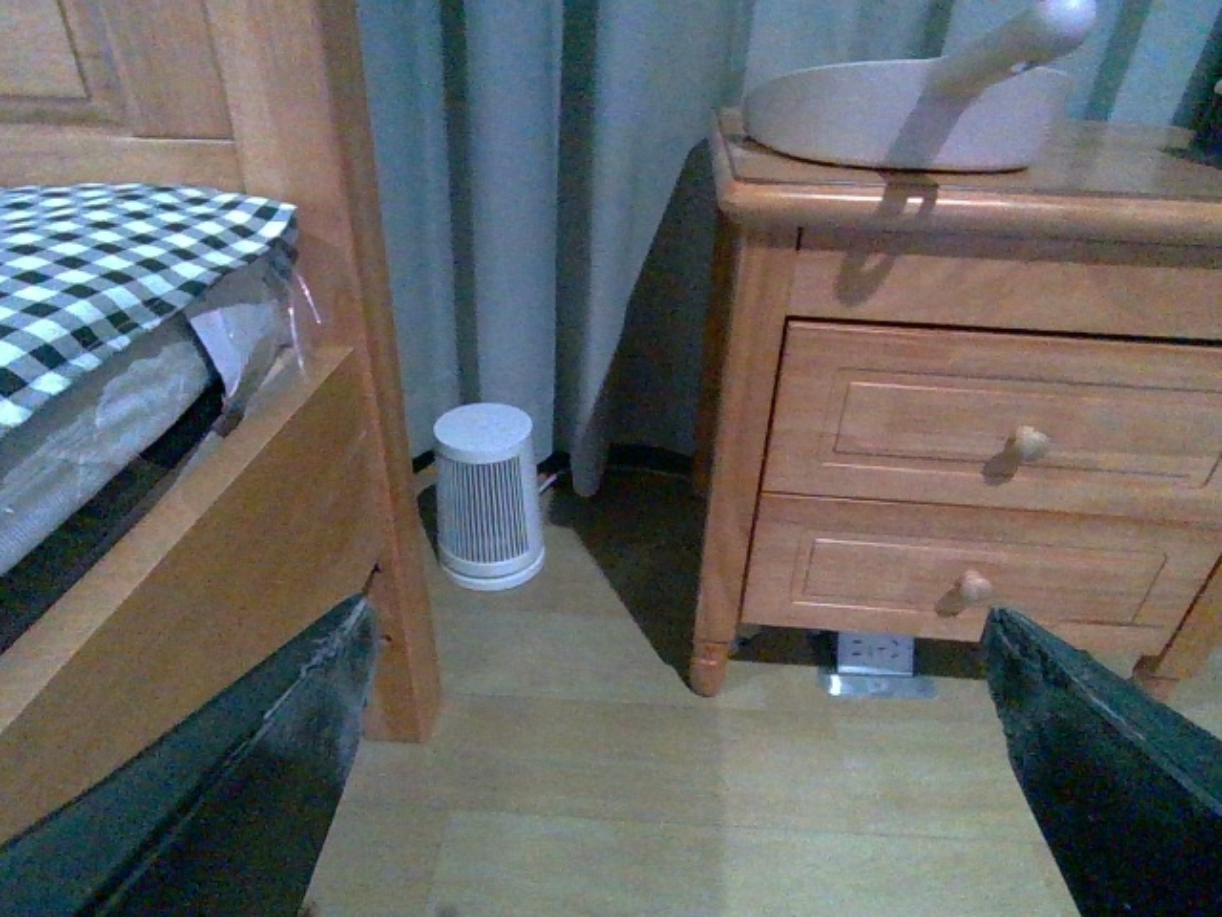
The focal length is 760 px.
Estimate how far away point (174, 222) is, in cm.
38.6
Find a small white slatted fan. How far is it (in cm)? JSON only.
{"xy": [489, 524], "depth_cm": 88.4}
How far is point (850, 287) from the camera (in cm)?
53.0
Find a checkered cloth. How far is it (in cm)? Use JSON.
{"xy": [100, 258], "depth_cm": 33.6}
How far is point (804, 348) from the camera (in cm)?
55.6
